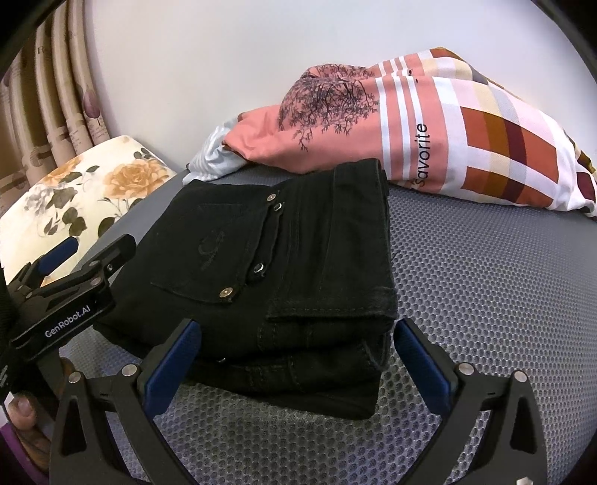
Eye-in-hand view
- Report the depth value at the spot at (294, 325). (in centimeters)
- approximately 9.5 centimeters
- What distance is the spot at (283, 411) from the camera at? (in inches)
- approximately 4.2 inches
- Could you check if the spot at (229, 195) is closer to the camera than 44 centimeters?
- yes
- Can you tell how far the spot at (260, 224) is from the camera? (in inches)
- approximately 6.9 inches
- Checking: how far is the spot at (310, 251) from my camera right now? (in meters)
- approximately 0.135 meters
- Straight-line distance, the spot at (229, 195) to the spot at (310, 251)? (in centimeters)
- approximately 13.6 centimeters
